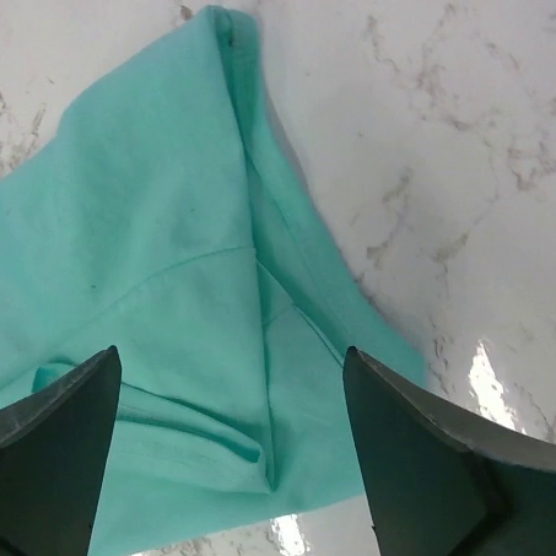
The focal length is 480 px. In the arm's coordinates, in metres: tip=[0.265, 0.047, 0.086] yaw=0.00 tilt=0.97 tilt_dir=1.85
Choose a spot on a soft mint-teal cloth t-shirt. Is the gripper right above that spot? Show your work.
Soft mint-teal cloth t-shirt: at (161, 236)
Going straight down, the gripper lands at: (291, 349)
Offset right in the image ≈ -0.064 m
Offset up in the image ≈ 0.055 m
Image right, in the arm's axes = (cos(yaw), sin(yaw)) = (cos(0.00), sin(0.00)) = (1.000, 0.000)
Image up, in the arm's axes = (-sin(yaw), cos(yaw)) = (0.000, 1.000)
Move = offset right × image right + offset up × image up = -0.064 × (1.000, 0.000) + 0.055 × (0.000, 1.000) = (-0.064, 0.055) m
Target = tip + move = (0.265, 0.047) + (-0.064, 0.055) = (0.201, 0.102) m
Distance to move = √((-0.064)² + 0.055²) = 0.084 m
Lined up (within 0.02 m)? 0.084 ≥ 0.02, so no
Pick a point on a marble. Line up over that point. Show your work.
Marble: at (458, 129)
Going straight down, the gripper lands at: (291, 349)
Offset right in the image ≈ 0.071 m
Offset up in the image ≈ 0.091 m
Image right, in the arm's axes = (cos(yaw), sin(yaw)) = (cos(0.00), sin(0.00)) = (1.000, 0.000)
Image up, in the arm's axes = (-sin(yaw), cos(yaw)) = (0.000, 1.000)
Move = offset right × image right + offset up × image up = 0.071 × (1.000, 0.000) + 0.091 × (0.000, 1.000) = (0.071, 0.091) m
Target = tip + move = (0.265, 0.047) + (0.071, 0.091) = (0.336, 0.138) m
Distance to move = √(0.071² + 0.091²) = 0.115 m
Lined up before the move (within 0.02 m)? 0.115 ≥ 0.02, so no
